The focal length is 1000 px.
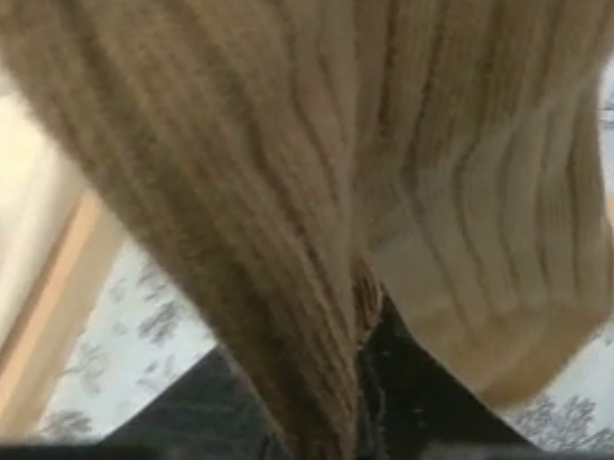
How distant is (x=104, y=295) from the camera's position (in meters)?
0.403

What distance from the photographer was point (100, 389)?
1.265 ft

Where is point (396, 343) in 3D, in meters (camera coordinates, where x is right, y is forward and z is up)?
(0.009, 0.105, -0.012)

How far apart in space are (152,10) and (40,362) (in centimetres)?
33.6

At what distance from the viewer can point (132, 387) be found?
1.254 ft

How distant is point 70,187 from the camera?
0.390 m

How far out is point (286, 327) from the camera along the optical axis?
80mm

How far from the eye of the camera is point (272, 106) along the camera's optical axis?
0.246ft

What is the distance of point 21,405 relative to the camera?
38.2cm

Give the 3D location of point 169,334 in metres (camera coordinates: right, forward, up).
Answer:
(-0.053, 0.387, -0.040)

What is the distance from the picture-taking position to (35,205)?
1.264 ft

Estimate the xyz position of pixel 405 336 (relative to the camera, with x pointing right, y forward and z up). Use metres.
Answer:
(0.011, 0.108, -0.011)

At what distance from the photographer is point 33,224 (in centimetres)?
38.3
